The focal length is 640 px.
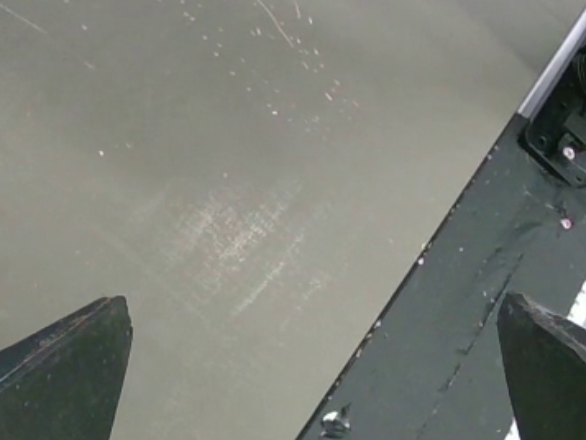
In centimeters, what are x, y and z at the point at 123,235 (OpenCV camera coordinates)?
(-9.5, 0.9, 36.3)

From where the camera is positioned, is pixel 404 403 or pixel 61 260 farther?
pixel 404 403

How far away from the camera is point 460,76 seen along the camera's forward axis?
475 millimetres

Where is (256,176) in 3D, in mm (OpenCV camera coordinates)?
(-22, -27, 400)

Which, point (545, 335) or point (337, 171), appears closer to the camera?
point (545, 335)

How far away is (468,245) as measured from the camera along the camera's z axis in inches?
17.29

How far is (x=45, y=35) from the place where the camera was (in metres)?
0.375

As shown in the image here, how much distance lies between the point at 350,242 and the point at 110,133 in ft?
0.527

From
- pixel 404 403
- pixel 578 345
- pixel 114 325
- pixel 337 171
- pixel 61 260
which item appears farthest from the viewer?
pixel 337 171

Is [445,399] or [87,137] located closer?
[87,137]

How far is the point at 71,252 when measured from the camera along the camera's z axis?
352 mm

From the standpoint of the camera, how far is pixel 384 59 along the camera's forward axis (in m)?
0.455

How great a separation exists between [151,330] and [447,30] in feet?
1.010

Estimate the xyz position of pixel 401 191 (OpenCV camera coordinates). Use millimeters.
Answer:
(73, -19, 433)

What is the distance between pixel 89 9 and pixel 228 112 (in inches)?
4.04

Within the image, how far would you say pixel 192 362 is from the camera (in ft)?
1.182

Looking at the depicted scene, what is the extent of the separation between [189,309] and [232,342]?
0.031 m

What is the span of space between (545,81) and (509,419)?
262 mm

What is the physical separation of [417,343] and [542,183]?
165 millimetres

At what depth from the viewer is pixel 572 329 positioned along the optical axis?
116mm

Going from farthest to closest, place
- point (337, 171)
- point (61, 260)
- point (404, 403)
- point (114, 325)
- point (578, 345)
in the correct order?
point (337, 171), point (404, 403), point (61, 260), point (114, 325), point (578, 345)

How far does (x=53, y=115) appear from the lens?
366 millimetres

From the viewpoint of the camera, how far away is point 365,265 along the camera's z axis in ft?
1.349
